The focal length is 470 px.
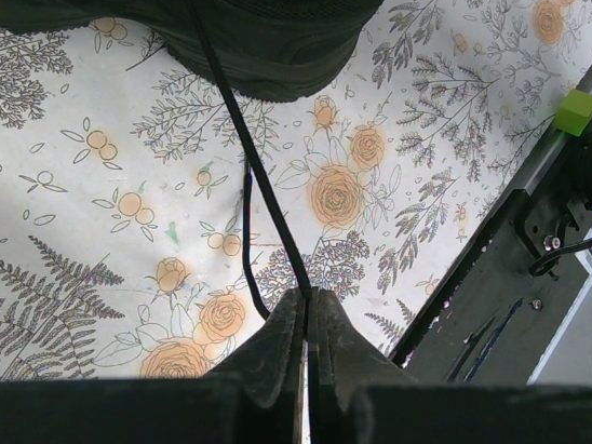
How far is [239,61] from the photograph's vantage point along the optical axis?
0.230 meters

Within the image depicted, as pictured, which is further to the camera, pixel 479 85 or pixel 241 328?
pixel 479 85

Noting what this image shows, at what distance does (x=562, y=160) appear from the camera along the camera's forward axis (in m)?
0.394

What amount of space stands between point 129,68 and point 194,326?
147 mm

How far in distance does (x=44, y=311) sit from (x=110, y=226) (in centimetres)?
5.3

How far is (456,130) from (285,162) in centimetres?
14.6

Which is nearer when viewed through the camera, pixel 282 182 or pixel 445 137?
pixel 282 182

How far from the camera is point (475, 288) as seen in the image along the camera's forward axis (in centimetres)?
36.1

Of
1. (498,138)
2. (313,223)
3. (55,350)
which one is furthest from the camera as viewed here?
(498,138)

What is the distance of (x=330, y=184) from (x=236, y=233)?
0.235ft

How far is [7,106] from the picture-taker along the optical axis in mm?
232

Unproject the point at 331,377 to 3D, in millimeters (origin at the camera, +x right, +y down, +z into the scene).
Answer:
(6, 26, 76)

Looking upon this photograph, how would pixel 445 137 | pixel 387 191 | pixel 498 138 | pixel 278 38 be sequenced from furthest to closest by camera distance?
pixel 498 138, pixel 445 137, pixel 387 191, pixel 278 38

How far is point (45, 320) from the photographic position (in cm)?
23.9

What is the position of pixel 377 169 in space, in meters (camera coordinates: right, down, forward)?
(0.057, -0.037, 0.322)

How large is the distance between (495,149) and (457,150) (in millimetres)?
41

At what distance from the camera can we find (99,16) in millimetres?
240

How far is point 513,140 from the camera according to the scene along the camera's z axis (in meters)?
0.380

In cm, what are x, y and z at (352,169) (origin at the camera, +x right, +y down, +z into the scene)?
(3.9, -3.5, 31.4)

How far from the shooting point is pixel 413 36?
0.335m

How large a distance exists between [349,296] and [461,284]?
101 mm

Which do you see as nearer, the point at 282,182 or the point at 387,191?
the point at 282,182

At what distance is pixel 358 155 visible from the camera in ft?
1.035
